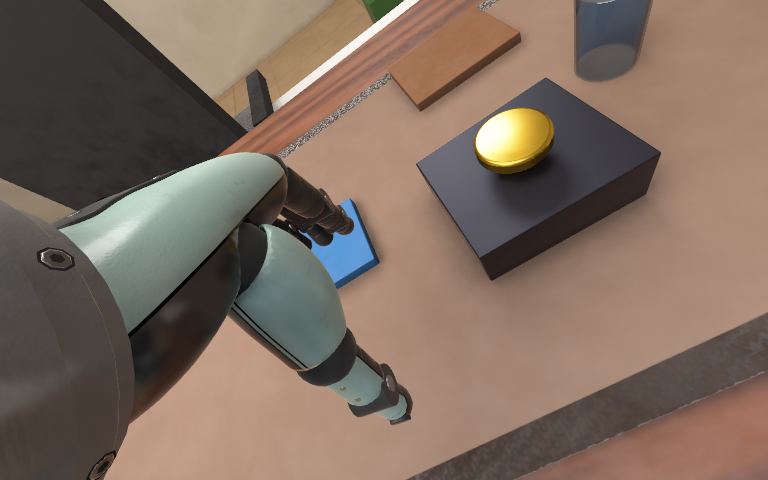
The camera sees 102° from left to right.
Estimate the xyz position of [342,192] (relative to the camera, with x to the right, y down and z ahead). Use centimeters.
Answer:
(-6.7, -7.6, 50.7)

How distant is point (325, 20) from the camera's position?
287.5 centimetres

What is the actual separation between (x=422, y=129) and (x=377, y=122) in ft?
0.32

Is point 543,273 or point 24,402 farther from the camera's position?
point 543,273

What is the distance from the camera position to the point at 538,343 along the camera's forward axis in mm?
290

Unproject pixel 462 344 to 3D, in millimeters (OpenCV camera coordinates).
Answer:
(80, 106, 320)

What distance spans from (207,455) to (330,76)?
0.74 meters

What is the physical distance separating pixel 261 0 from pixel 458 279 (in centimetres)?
347.1

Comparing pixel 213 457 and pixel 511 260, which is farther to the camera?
pixel 213 457

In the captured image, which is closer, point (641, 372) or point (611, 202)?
point (641, 372)

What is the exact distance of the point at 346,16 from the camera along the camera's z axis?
8.883 feet

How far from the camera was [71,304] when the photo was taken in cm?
4.2

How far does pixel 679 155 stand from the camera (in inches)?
12.11

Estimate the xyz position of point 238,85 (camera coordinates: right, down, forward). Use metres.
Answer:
(-1.445, -1.534, 3.127)

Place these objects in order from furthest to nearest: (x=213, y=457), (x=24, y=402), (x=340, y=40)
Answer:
(x=340, y=40) → (x=213, y=457) → (x=24, y=402)

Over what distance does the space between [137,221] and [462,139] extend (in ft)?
1.14

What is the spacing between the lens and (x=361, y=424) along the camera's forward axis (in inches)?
12.95

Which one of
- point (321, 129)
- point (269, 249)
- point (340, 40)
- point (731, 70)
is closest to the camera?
point (269, 249)

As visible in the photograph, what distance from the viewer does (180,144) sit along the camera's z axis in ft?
2.84

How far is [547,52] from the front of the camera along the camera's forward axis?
44.4 centimetres

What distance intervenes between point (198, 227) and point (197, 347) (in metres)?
0.03

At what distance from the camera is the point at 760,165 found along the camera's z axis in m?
0.28

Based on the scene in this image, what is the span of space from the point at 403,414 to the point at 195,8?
3.65m
